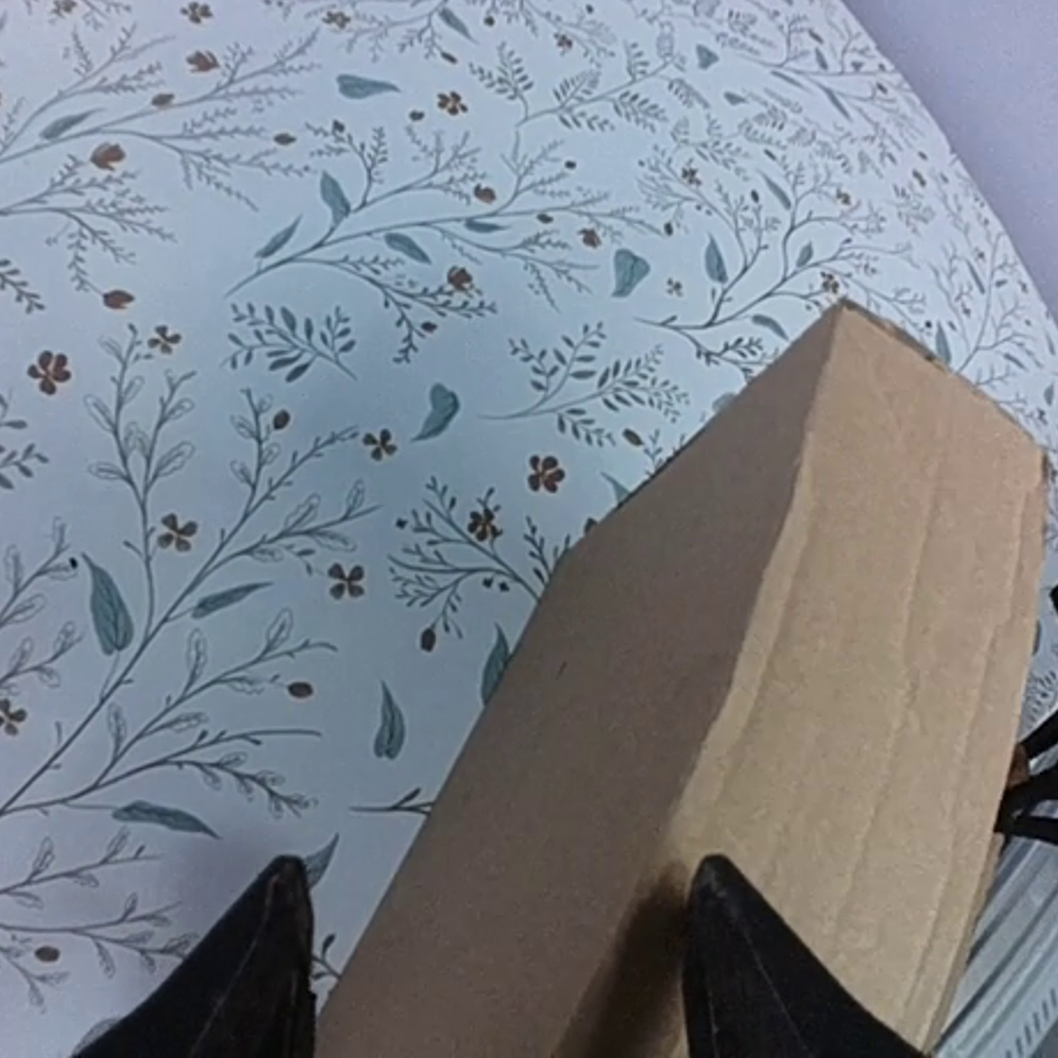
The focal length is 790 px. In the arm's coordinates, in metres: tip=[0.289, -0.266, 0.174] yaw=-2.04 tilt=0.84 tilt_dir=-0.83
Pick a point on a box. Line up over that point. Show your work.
Box: pixel (768, 671)
Where the gripper would land: (304, 808)
Gap right in the image ≈ 0.045 m
Gap up in the image ≈ 0.032 m
Image right, in the arm's axes = (cos(yaw), sin(yaw)) = (cos(-2.04), sin(-2.04)) = (-0.452, -0.892)
Image up, in the arm's axes = (-sin(yaw), cos(yaw)) = (0.892, -0.452)
Move = gap right × image right + gap up × image up = 0.045 × (-0.452, -0.892) + 0.032 × (0.892, -0.452) = (0.008, -0.055) m
New position = tip + move = (0.289, -0.266) + (0.008, -0.055) = (0.297, -0.321) m
Length of the move = √(0.008² + (-0.055)²) = 0.056 m
Lined up before moving (within 0.02 m)? 0.056 ≥ 0.02, so no
